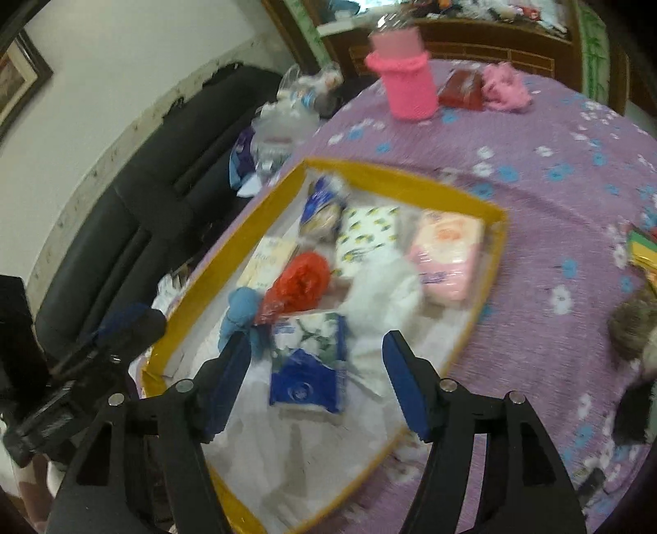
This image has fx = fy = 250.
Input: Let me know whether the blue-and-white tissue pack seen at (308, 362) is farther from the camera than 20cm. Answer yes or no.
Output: no
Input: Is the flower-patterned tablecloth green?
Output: No, it's purple.
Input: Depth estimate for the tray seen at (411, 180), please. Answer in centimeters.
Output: about 20.1cm
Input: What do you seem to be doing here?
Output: You seem to be handling small packets and bundles in a shallow box on a table.
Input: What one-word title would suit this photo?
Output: Sorting
